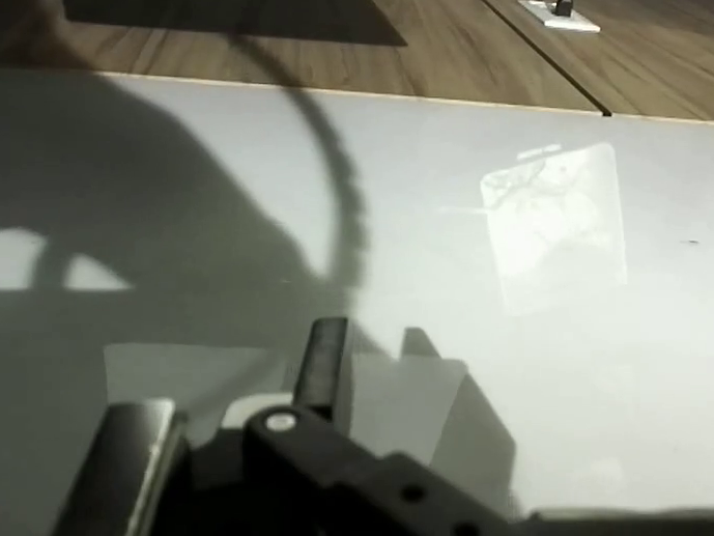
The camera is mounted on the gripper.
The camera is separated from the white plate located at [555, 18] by 41.9 in.
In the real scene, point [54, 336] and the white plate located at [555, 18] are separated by 35.9 in, point to point.
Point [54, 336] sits 13.9 in from the camera.
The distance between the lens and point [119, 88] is 25.0 in.
